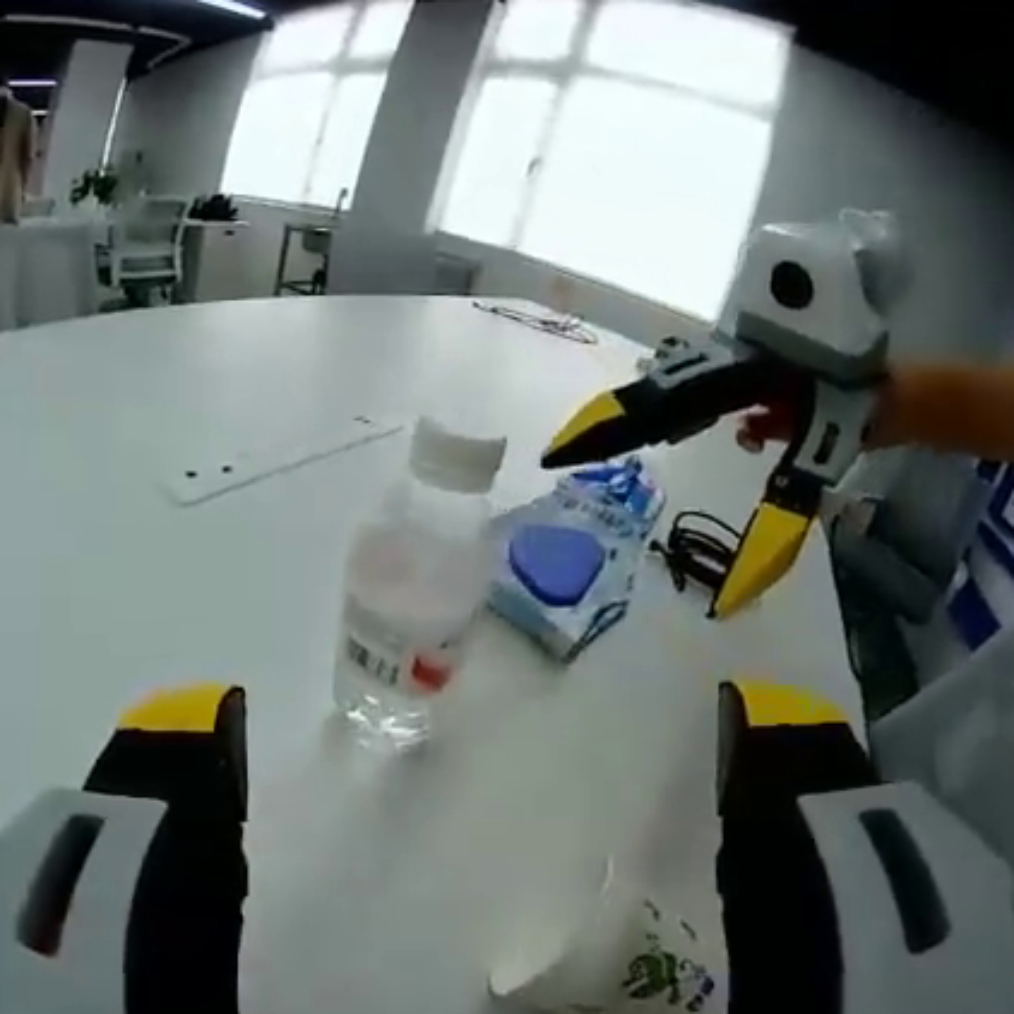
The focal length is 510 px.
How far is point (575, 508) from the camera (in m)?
0.494
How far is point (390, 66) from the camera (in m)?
2.546
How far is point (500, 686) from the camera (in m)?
0.293
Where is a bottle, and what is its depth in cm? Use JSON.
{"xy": [416, 563], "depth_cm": 17.6}
